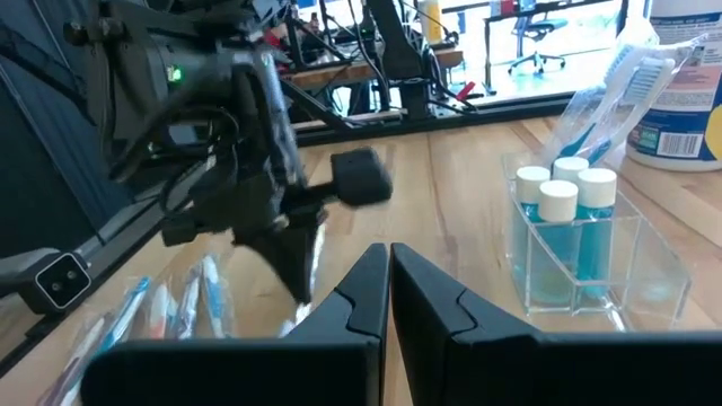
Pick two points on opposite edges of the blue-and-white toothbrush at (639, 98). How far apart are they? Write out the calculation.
Actual size ≈ 7.8 cm
Edge pixels: (603, 159), (663, 59)
Size in the image = √((663 − 603)² + (159 − 59)²) = 117 px
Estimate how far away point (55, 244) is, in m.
2.17
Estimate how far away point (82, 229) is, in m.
2.36
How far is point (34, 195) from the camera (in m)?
2.07
